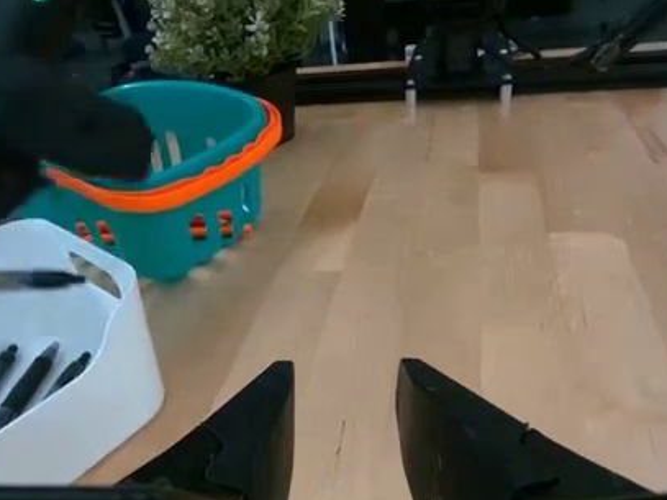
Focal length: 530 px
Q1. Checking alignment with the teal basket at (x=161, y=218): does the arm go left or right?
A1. Left

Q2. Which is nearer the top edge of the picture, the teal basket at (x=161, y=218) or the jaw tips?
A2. The teal basket at (x=161, y=218)

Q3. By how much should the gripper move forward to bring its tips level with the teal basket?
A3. 25.1 cm

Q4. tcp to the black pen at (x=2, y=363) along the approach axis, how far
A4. 20.3 cm

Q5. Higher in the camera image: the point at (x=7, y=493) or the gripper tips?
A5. The gripper tips

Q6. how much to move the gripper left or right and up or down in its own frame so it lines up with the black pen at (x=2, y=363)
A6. Left: 20.0 cm, then down: 9.9 cm

